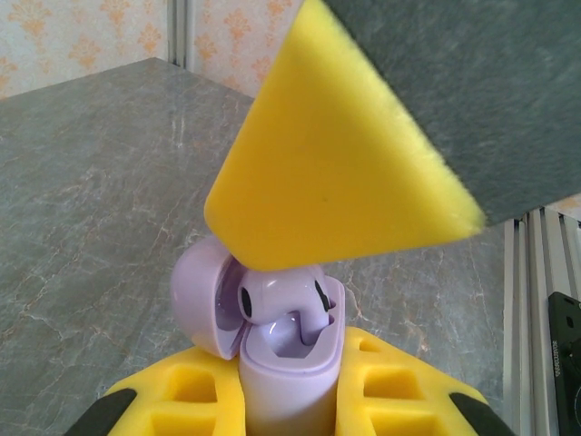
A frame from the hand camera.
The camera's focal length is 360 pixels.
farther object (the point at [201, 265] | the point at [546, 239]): The point at [546, 239]
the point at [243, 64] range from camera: 0.709 metres
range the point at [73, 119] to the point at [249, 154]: 0.550 metres
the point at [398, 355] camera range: 0.074 metres
